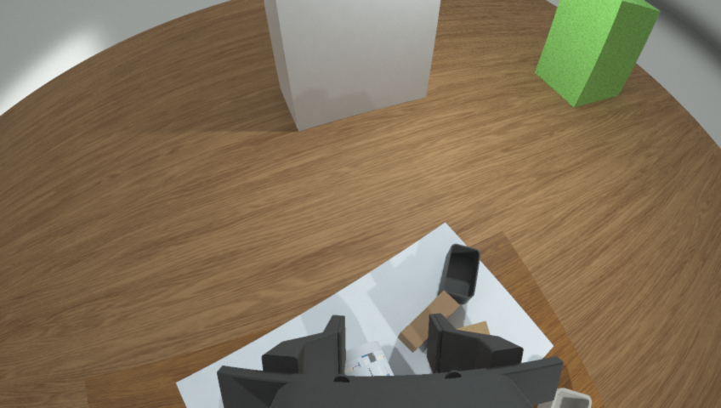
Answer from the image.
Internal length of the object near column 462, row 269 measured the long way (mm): 86
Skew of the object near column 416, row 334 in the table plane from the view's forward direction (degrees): 48
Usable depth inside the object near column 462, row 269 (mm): 35
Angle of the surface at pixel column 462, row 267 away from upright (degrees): 90
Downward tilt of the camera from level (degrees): 56
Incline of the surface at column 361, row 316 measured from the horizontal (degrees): 0
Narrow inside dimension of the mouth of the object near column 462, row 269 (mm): 49
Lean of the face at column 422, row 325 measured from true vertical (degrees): 90
